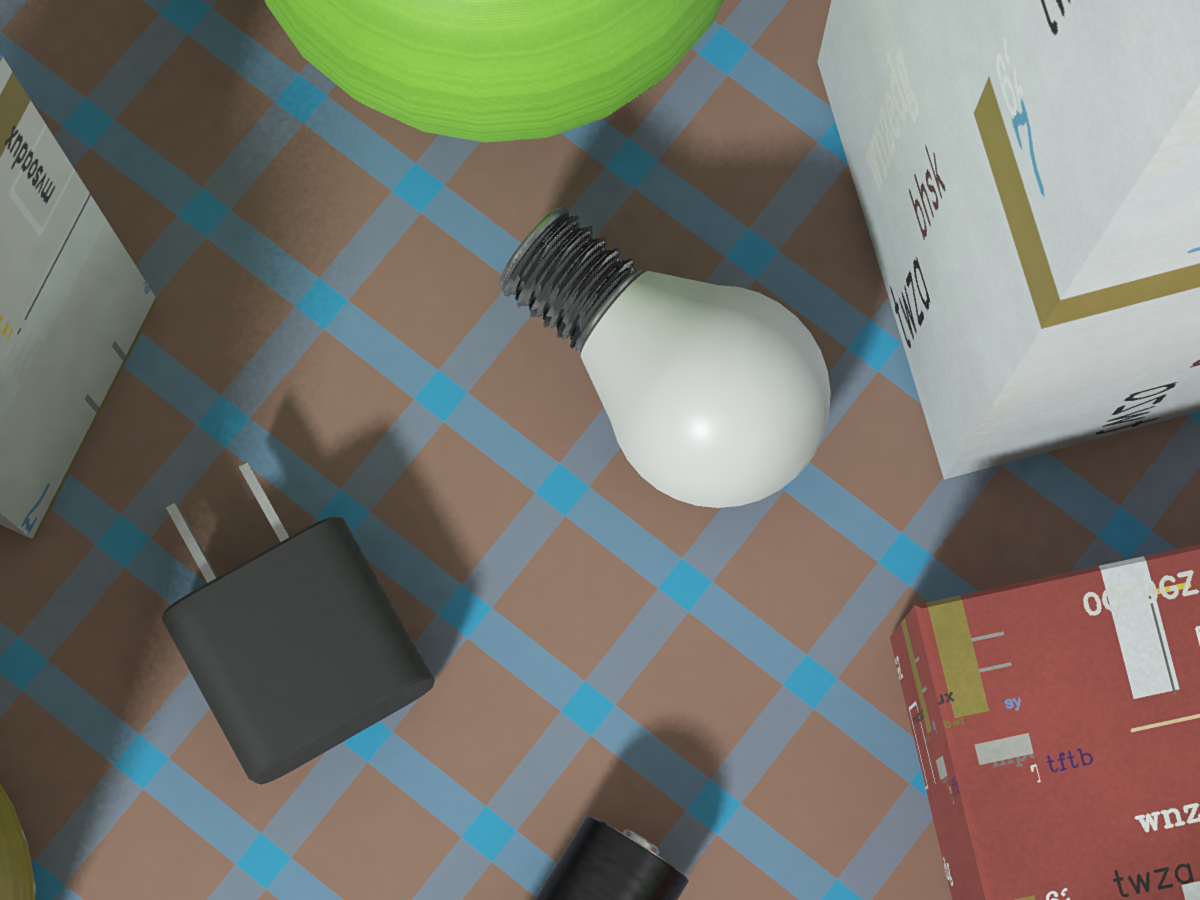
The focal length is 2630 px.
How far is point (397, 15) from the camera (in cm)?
37.1
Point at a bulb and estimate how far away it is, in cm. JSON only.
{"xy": [680, 366], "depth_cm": 38.7}
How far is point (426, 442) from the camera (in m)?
0.418
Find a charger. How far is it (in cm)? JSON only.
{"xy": [294, 644], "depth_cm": 39.3}
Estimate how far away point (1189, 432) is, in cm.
41.8
